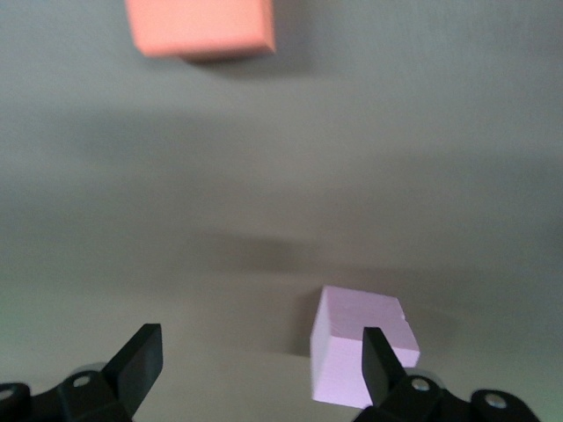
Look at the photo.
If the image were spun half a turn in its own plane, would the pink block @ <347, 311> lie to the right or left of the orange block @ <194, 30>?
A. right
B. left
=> B
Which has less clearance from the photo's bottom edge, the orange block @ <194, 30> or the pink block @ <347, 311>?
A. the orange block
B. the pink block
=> B
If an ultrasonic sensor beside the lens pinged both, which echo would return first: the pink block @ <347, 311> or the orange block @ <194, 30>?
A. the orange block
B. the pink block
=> A
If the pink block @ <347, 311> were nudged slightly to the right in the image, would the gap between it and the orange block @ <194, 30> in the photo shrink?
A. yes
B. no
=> B
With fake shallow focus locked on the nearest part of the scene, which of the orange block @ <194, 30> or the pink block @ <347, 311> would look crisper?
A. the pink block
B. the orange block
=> B
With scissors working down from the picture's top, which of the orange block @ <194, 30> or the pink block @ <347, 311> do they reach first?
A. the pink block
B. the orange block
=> B
